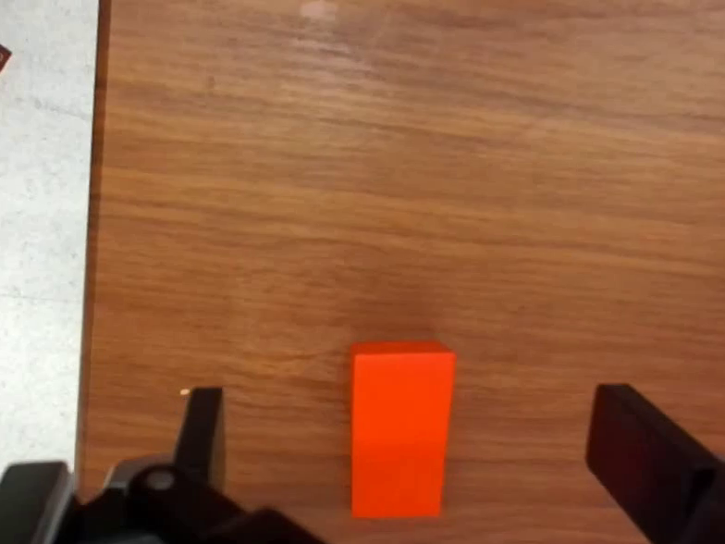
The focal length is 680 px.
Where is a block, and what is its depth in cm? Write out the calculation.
Location: (400, 371)
Edge pixels: (351, 429), (448, 429)
Size in pixels = 448 − 351 = 97 px
Actual size ≈ 3.0 cm
Depth = focal length × actual size ÷ size in pixels = 680 × 3.0 ÷ 97 = 21.0 cm
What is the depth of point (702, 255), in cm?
23.0
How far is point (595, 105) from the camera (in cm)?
22.5
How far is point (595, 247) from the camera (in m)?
0.23
